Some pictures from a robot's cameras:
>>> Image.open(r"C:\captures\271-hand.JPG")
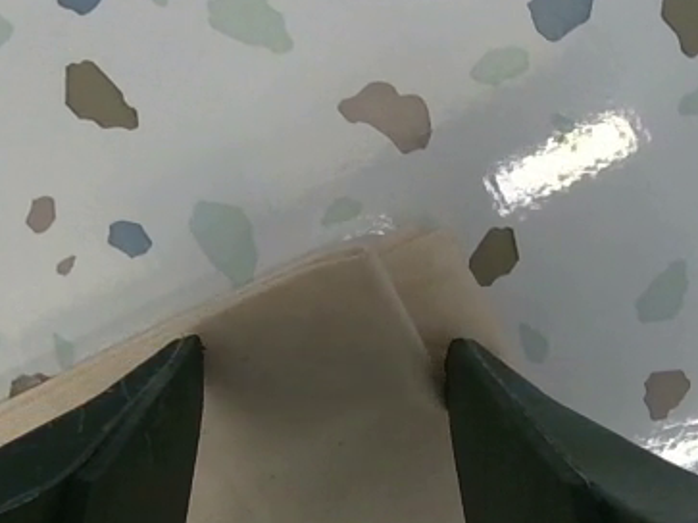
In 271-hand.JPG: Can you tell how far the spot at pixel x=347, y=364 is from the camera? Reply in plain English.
15.1 centimeters, roughly.
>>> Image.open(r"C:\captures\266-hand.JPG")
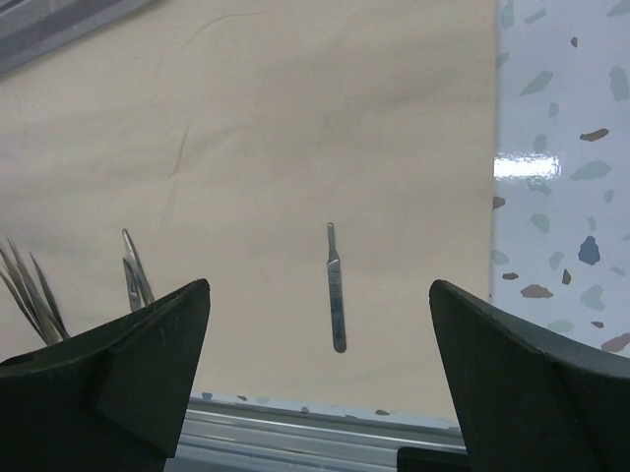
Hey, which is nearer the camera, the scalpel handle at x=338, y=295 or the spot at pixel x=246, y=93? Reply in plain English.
I'd say the spot at pixel x=246, y=93.
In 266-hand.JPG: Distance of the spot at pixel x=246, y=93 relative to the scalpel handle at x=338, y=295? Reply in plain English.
Looks like 16.7 centimeters.
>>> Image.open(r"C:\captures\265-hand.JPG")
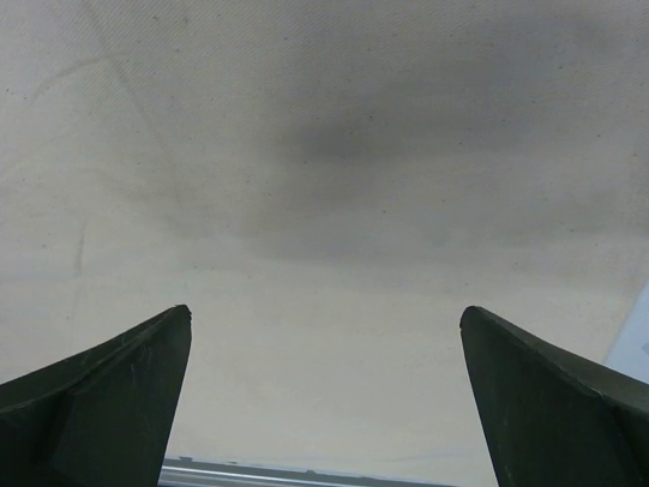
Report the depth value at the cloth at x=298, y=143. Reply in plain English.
14.4 centimeters from the camera.
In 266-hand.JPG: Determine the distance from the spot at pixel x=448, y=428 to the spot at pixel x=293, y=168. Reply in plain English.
Looks like 27.9 centimeters.
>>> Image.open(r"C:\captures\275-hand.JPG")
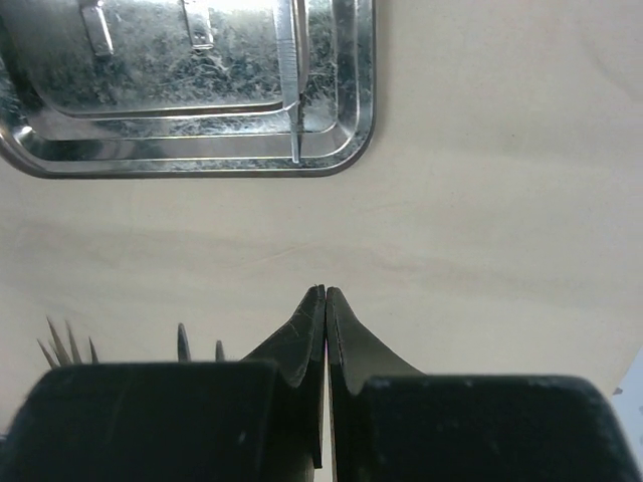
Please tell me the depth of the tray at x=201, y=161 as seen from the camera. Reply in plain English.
24.3 centimeters.
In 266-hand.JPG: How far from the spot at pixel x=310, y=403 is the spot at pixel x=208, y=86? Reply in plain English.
That's roughly 30.4 centimeters.
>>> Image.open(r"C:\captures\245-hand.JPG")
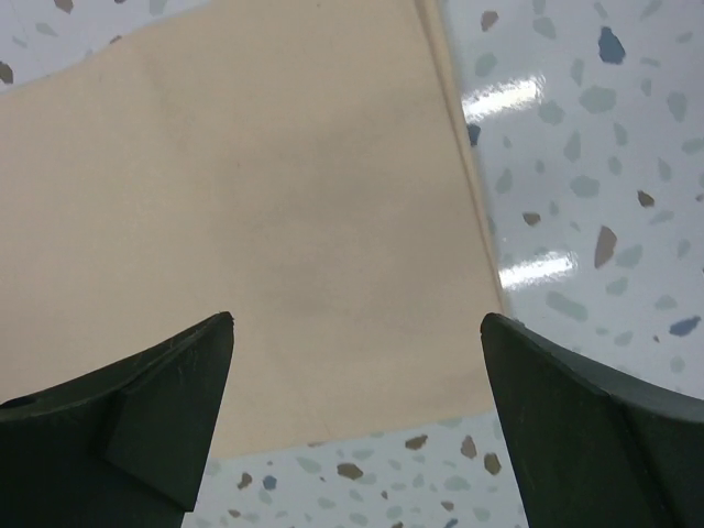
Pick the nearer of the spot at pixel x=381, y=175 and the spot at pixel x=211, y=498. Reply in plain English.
It looks like the spot at pixel x=381, y=175 is nearer.
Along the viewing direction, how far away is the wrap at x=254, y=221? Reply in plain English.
Estimated at 29.5 centimeters.
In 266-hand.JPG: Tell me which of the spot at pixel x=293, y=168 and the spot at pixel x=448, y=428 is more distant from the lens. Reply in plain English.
The more distant is the spot at pixel x=448, y=428.
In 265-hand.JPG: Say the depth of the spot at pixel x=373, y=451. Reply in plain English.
Roughly 32.6 centimeters from the viewpoint.
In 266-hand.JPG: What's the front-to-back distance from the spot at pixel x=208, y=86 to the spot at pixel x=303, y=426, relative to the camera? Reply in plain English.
By about 14.4 centimeters.
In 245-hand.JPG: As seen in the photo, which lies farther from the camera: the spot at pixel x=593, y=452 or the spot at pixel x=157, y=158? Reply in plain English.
The spot at pixel x=157, y=158.
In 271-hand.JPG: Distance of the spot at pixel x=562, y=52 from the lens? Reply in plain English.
It's roughly 15.2 centimeters from the lens.
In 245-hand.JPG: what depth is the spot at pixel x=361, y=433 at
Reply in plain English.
It's about 33.7 centimeters away.
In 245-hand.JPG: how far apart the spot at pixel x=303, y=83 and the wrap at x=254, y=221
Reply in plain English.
That's roughly 9.5 centimeters.
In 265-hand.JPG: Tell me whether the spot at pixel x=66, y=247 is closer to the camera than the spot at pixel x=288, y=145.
no
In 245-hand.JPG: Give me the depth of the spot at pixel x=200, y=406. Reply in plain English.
Estimated at 11.9 centimeters.
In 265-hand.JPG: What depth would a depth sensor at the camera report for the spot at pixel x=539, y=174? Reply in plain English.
It's about 14.0 centimeters away.
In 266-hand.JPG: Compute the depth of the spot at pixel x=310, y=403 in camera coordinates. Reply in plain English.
38.8 centimeters or so.
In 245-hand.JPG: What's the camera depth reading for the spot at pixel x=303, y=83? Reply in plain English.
I'd say 26.6 centimeters.
